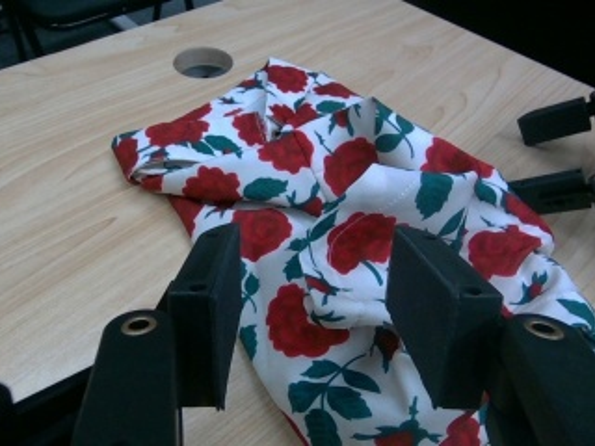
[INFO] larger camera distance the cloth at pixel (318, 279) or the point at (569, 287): point at (569, 287)
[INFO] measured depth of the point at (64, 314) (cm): 18.4
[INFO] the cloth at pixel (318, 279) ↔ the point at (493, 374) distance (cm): 7.1
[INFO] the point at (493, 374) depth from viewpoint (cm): 7.1
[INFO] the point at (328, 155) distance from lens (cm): 21.0
